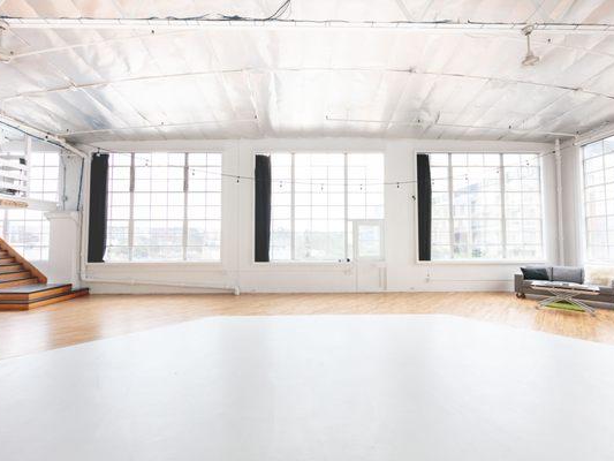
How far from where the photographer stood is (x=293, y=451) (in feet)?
5.11

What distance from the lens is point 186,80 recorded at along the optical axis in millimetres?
4773

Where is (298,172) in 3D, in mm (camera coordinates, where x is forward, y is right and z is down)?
(7811, -200, -1479)

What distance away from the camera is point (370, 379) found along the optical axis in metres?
2.44

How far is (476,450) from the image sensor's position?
1.55m

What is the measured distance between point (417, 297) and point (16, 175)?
866 cm

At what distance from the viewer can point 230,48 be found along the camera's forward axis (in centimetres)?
403

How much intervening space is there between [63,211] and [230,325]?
574 centimetres

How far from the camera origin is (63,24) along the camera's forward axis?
3.27 metres

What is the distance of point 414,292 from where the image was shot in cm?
738

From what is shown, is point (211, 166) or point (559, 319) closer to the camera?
point (559, 319)

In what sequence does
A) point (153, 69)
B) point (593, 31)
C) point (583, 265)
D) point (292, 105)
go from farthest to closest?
point (583, 265) > point (292, 105) > point (153, 69) > point (593, 31)

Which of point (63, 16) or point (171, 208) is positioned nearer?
point (63, 16)

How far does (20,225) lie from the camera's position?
25.3 ft

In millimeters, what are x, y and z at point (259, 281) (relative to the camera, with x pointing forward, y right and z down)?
(7426, -1134, 1236)

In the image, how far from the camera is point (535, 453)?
1.53m

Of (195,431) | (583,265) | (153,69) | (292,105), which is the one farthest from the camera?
(583,265)

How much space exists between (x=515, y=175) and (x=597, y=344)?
5551 millimetres

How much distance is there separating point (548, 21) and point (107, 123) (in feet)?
24.6

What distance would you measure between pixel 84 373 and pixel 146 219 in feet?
18.7

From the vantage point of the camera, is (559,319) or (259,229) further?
(259,229)

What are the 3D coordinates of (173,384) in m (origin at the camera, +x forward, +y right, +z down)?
(2.38, -1.03, 1.19)

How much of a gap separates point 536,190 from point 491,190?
3.66 ft
